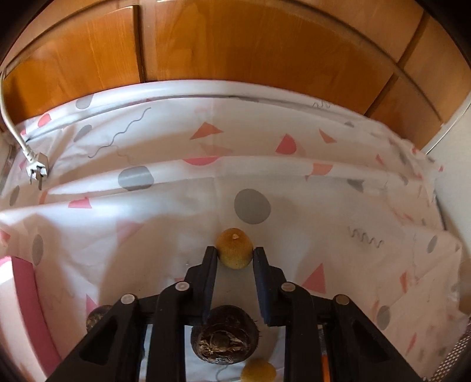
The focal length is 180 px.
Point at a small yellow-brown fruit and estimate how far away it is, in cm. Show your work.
Pixel: (234, 246)
Endpoints: (224, 231), (245, 266)
Span in the image = sqrt((245 - 224)**2 + (266 - 231)**2) = 41 px
Actual span ~ 2.7 cm
Distance = focal length * actual span / span in the image = 180 * 2.7 / 41 = 11.9 cm
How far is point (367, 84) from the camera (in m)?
0.189
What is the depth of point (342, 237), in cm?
15.4
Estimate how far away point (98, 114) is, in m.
0.163
